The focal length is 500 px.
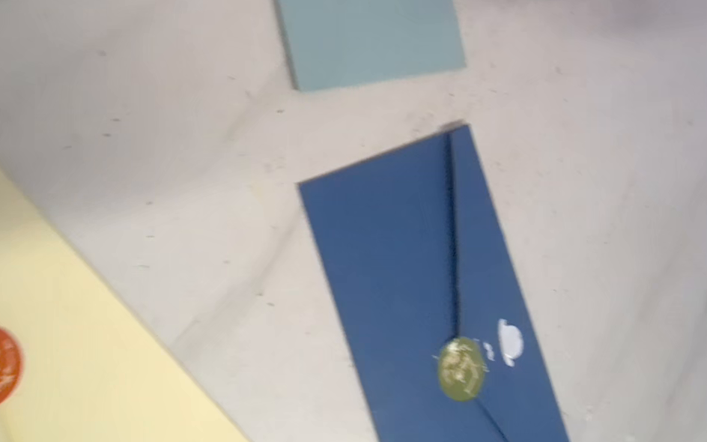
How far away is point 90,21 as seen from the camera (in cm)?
19.9

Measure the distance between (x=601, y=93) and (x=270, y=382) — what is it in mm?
278

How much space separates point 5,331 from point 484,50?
285 millimetres

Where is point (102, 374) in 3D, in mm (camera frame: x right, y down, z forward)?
(-102, 59, 188)

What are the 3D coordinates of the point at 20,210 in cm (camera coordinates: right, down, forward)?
(-13.2, -0.4, 17.7)

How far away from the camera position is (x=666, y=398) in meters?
0.368

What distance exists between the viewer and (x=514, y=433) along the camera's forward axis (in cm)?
30.1

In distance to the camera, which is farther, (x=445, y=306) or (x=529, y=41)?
(x=529, y=41)

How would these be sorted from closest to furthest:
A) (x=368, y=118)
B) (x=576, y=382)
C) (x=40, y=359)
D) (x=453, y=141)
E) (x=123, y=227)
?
(x=40, y=359) → (x=123, y=227) → (x=368, y=118) → (x=453, y=141) → (x=576, y=382)

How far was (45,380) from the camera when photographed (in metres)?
0.176

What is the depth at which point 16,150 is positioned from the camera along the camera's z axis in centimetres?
17.9

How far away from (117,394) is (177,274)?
0.171ft

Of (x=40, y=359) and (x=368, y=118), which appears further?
(x=368, y=118)

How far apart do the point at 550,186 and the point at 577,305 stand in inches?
2.66

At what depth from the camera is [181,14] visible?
221 mm

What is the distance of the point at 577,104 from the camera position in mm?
354

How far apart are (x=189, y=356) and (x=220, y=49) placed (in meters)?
0.134

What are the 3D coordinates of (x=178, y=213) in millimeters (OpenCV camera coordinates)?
(-78, -3, 212)

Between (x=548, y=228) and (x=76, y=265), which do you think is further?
(x=548, y=228)

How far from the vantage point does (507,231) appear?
0.313m

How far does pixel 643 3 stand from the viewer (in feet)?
1.307

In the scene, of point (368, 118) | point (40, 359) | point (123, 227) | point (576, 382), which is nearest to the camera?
point (40, 359)

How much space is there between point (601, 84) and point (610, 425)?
0.197 meters
